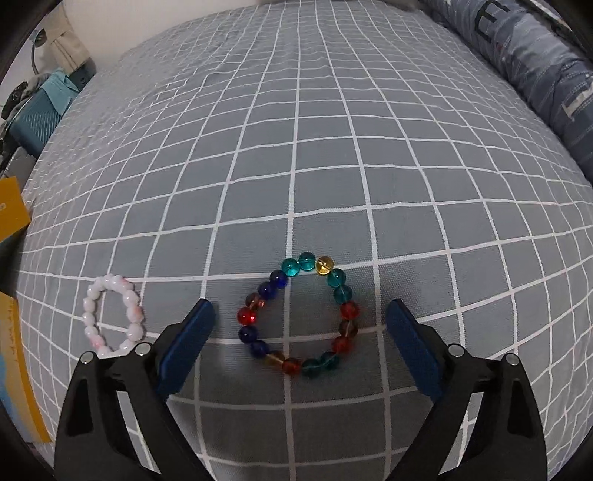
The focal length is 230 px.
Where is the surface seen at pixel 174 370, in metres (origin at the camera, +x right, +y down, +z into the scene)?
(-0.046, 0.046, 0.062)

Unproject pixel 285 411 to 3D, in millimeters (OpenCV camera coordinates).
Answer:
(-8, 85, 90)

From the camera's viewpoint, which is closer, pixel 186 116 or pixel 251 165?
pixel 251 165

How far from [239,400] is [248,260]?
80mm

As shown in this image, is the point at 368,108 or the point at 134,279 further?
the point at 368,108

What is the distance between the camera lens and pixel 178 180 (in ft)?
0.557

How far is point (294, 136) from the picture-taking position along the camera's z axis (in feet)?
0.593

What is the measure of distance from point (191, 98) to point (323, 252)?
29.0 centimetres

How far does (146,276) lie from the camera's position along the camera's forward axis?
0.130 metres

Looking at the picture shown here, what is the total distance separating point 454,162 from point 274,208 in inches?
6.18

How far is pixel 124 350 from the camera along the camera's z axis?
0.098m

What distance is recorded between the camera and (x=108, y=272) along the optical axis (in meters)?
0.133

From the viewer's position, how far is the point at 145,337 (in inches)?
4.33

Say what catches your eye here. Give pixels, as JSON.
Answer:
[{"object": "blue patterned pillow", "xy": [533, 62]}, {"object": "multicoloured bead bracelet", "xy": [300, 314]}]

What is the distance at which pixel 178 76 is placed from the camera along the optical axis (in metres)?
0.311

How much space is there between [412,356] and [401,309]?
23 millimetres

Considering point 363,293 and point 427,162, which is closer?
point 363,293

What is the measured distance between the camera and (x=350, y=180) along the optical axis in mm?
152
